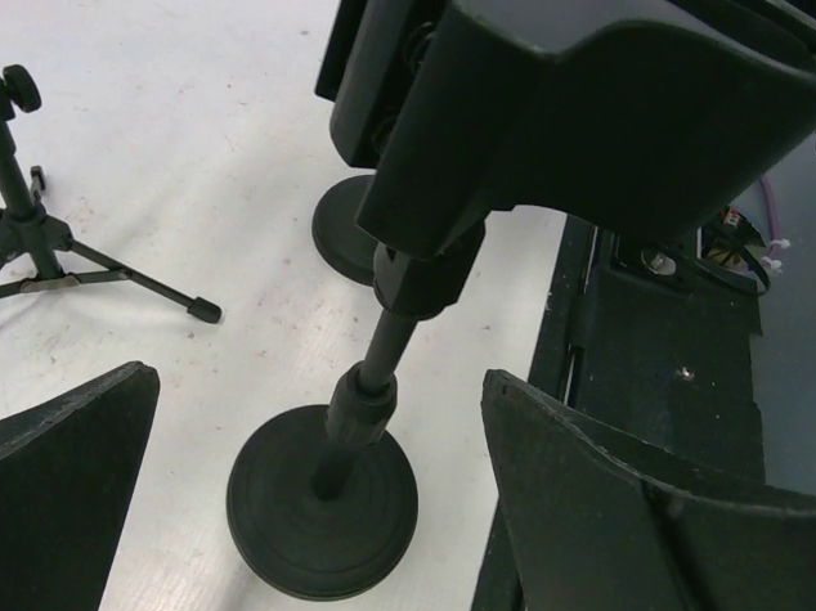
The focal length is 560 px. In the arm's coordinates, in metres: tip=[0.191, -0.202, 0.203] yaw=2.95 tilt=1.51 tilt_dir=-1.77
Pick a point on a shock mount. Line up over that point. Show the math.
Shock mount: at (617, 116)
Where the gripper would land: (316, 378)
Error right in the picture ≈ 0.036 m
Error up in the picture ≈ 0.002 m
Picture right, in the arm's axes = (cos(yaw), sin(yaw)) = (cos(2.95), sin(2.95)) = (-0.982, 0.190)
Picture up, in the arm's axes = (-sin(yaw), cos(yaw)) = (-0.190, -0.982)
Move = error right × picture right + error up × picture up = 0.036 × (-0.982, 0.190) + 0.002 × (-0.190, -0.982) = (-0.036, 0.005) m
Target = tip + move = (0.191, -0.202) + (-0.036, 0.005) = (0.155, -0.197) m
Length of the move = √((-0.036)² + 0.005²) = 0.036 m
Already lined up (within 0.02 m)? 0.036 ≥ 0.02, so no
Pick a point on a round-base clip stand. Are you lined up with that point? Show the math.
Round-base clip stand: at (321, 502)
Where the gripper would land: (316, 378)
Error right in the picture ≈ 0.023 m
Error up in the picture ≈ 0.025 m (measured in the arm's xy plane; from this camera angle, the point appears below the landing spot)
Picture right, in the arm's axes = (cos(yaw), sin(yaw)) = (cos(2.95), sin(2.95)) = (-0.982, 0.190)
Picture up, in the arm's axes = (-sin(yaw), cos(yaw)) = (-0.190, -0.982)
Move = error right × picture right + error up × picture up = 0.023 × (-0.982, 0.190) + 0.025 × (-0.190, -0.982) = (-0.027, -0.020) m
Target = tip + move = (0.191, -0.202) + (-0.027, -0.020) = (0.164, -0.222) m
Length of the move = √((-0.027)² + (-0.020)²) = 0.034 m
Lined up (within 0.02 m)? 0.034 ≥ 0.02, so no
